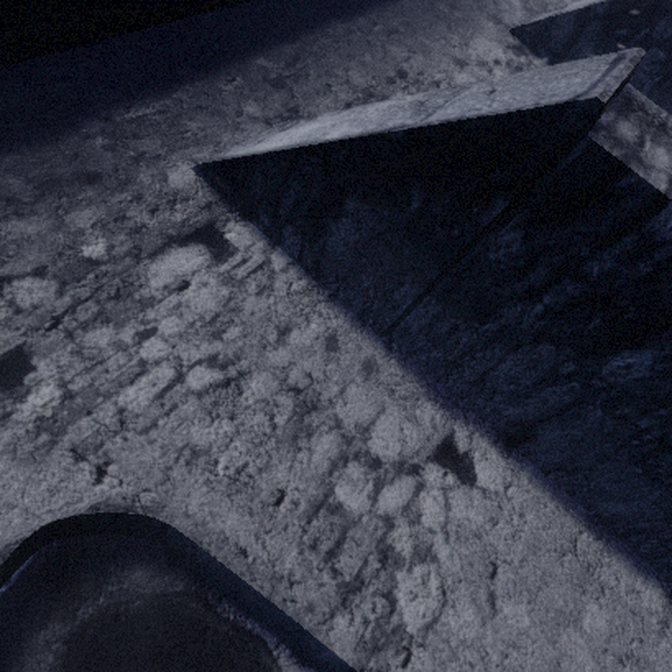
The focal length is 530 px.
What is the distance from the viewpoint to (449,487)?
2.32m

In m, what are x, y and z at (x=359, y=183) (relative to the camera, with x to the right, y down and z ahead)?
(0.08, -0.61, 2.27)

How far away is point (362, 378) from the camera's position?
244 cm

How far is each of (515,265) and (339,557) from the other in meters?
1.30

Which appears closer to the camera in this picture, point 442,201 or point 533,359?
point 442,201

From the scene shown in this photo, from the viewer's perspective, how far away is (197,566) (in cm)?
183

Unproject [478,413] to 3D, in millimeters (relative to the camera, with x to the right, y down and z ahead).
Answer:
(678, 391, 2627)

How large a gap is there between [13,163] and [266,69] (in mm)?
1811

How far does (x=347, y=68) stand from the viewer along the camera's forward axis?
394 cm

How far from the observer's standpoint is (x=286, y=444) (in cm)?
207

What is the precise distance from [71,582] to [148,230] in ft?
4.94

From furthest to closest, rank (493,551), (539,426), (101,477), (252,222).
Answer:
1. (252,222)
2. (539,426)
3. (493,551)
4. (101,477)

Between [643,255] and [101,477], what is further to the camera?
[643,255]

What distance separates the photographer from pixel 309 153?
231 cm

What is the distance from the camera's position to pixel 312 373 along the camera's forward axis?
2.33 metres

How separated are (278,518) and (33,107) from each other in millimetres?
2188

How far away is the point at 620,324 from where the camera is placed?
6.83 feet

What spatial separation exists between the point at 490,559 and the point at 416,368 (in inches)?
36.3

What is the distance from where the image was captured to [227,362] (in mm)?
2157

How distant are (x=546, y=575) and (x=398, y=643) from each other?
32.6 inches

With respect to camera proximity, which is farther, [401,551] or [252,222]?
[252,222]

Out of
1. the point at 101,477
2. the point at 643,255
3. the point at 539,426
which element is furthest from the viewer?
the point at 539,426

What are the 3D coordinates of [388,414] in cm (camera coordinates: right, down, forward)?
(23, 37, 239)
